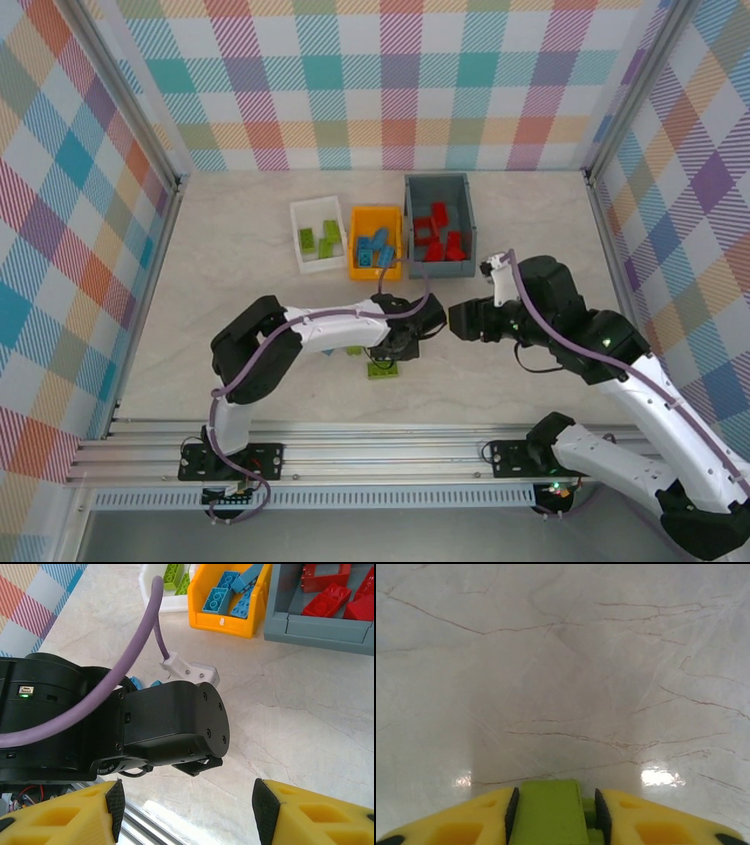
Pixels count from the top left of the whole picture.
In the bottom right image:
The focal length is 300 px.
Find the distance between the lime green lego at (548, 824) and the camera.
approx. 0.077 m
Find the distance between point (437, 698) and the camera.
approx. 0.092 m
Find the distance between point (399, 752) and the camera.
approx. 0.096 m
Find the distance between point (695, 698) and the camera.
approx. 0.094 m
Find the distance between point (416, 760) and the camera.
approx. 0.097 m
